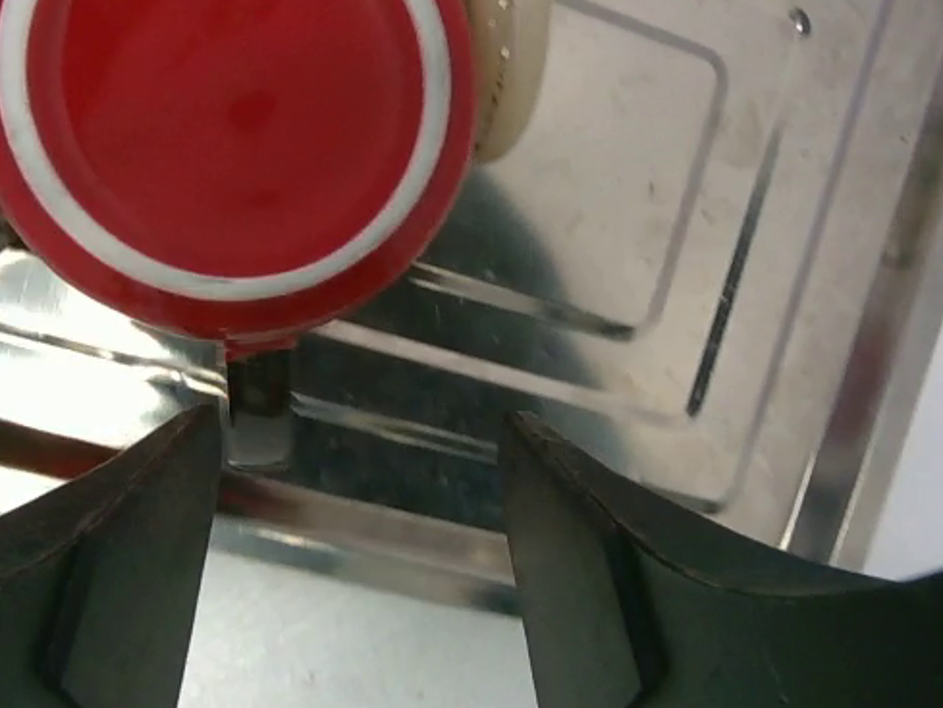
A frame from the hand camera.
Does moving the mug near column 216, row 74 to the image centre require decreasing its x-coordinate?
no
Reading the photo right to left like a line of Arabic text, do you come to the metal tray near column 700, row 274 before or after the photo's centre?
before
